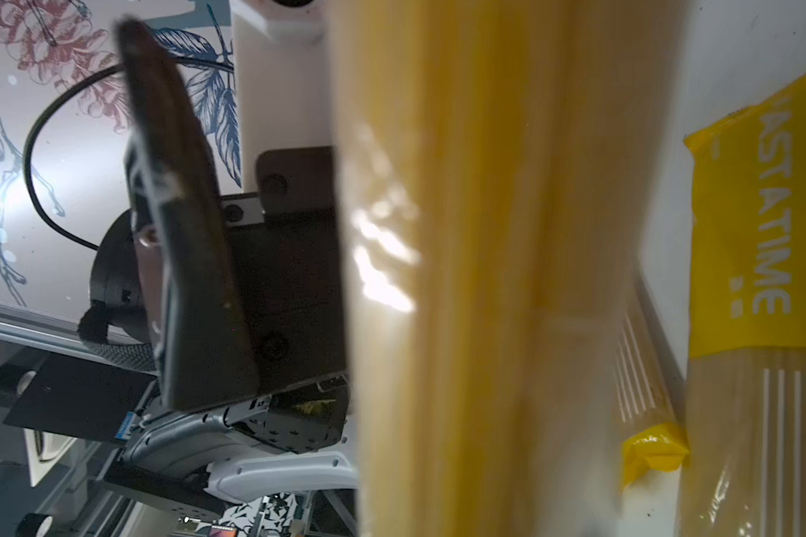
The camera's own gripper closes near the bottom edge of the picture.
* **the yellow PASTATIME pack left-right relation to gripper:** Right
